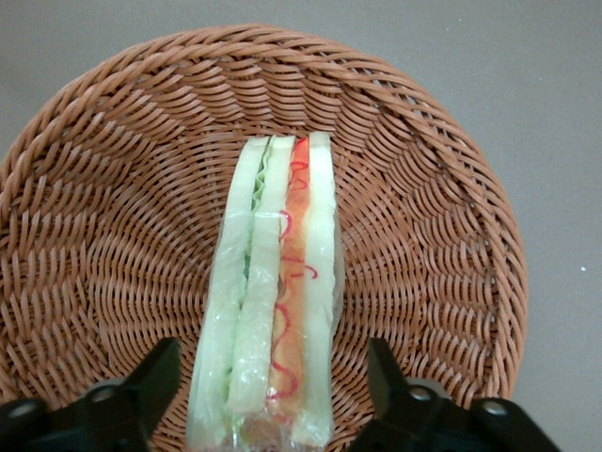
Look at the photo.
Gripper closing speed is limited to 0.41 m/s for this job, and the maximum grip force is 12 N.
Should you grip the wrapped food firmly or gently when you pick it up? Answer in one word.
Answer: Gently
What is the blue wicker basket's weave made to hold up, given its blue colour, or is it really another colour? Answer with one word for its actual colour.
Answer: Brown
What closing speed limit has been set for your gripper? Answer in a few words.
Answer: 0.41 m/s
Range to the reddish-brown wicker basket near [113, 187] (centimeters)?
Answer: Approx. 23 cm.
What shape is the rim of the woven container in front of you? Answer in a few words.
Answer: Round, roughly circular
